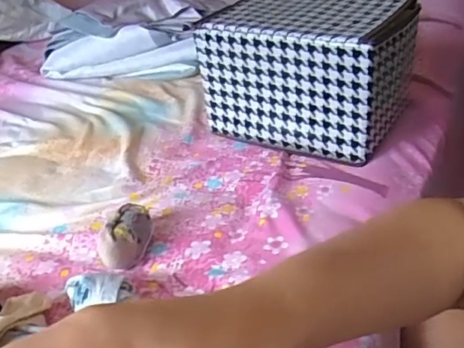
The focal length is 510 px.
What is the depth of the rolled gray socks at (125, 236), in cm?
54.9
